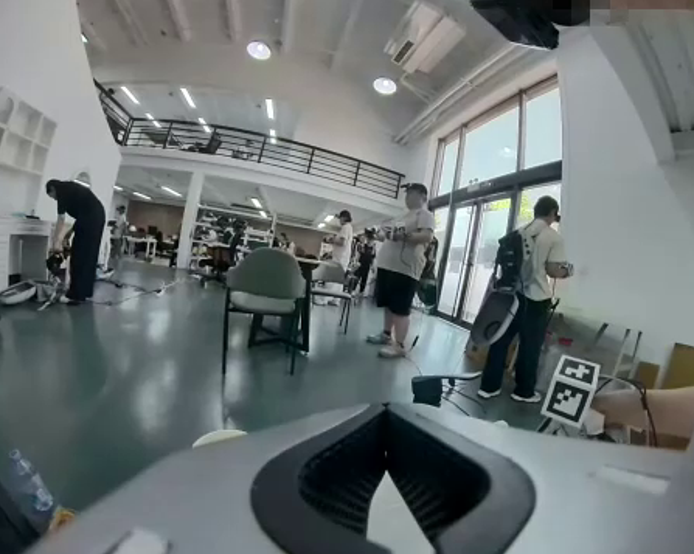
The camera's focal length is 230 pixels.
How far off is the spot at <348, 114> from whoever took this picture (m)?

5.93 m

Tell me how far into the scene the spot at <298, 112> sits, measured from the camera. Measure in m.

5.74 m

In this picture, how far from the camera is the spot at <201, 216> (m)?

5.59 m

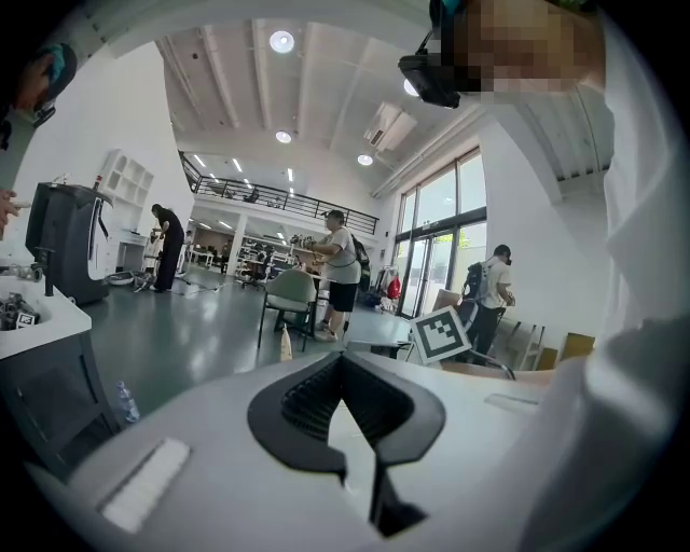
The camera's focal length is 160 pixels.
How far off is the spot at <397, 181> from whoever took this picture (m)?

5.36 m

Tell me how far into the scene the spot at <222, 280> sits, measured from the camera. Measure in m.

3.91 m

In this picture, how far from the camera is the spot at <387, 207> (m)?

6.25 m

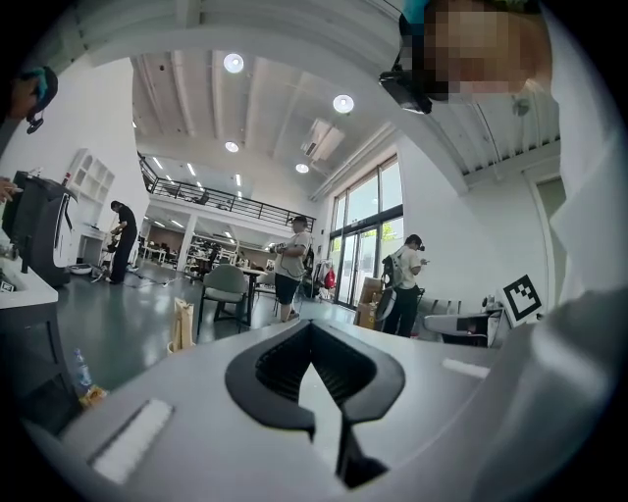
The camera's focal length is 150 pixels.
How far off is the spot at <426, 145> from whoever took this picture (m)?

1.20 m

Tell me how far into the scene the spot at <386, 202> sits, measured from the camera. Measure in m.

3.75 m

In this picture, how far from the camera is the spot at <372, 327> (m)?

2.08 m

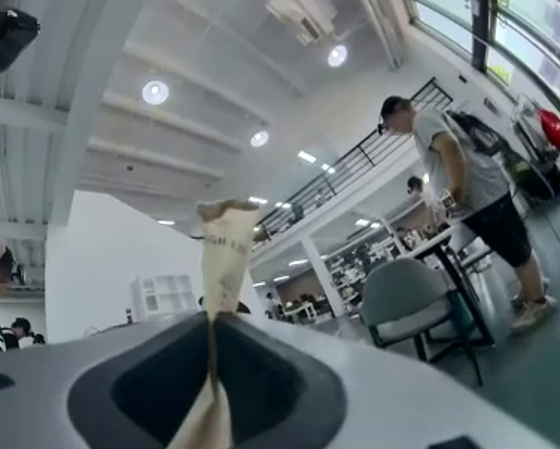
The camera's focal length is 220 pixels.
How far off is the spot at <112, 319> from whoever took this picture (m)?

2.30 m

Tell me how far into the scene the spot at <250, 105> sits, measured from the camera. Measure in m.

6.09 m

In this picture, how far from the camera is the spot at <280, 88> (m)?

6.10 m

